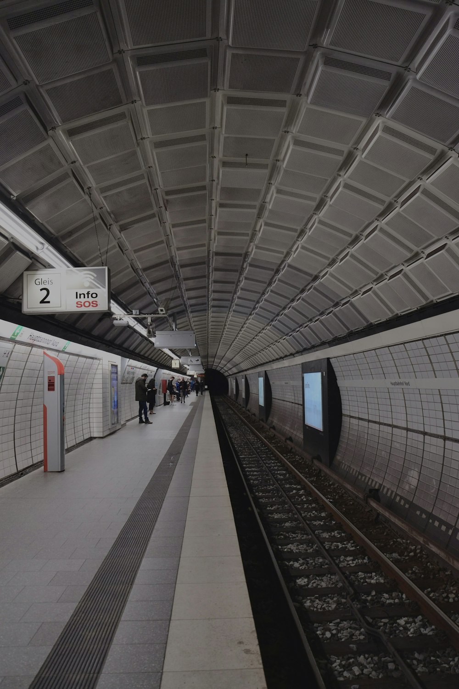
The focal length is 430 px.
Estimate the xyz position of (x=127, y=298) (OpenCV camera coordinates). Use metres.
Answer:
(-2.73, -1.24, 11.50)

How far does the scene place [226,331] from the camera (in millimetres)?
22203

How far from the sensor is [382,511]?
22.8ft

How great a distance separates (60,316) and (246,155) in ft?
16.4

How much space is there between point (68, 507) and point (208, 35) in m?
5.83

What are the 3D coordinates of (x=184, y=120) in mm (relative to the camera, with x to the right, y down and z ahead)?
(-523, -2589, 4949)

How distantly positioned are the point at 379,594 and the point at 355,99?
5.20m

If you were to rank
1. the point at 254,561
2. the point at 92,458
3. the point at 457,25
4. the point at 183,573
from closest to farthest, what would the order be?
the point at 457,25
the point at 183,573
the point at 254,561
the point at 92,458

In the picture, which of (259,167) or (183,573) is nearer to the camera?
(183,573)

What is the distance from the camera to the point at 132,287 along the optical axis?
11.0 m

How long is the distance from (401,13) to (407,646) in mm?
5174

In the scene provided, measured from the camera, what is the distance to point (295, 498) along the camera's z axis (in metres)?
8.92

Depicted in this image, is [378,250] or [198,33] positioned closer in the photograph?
[198,33]

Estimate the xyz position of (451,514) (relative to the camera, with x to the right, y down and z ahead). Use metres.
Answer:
(2.94, 2.25, 5.67)

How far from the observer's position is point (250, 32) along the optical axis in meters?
3.60

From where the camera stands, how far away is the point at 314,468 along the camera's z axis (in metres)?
11.8

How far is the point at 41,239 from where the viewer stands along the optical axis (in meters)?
5.28

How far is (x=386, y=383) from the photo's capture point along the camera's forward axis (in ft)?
26.5

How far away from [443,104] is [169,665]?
4.86 meters

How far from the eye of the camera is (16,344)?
7266 mm

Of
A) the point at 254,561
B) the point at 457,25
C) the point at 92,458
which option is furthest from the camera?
the point at 92,458

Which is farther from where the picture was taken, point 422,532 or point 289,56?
point 422,532

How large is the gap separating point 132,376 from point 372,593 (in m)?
14.3
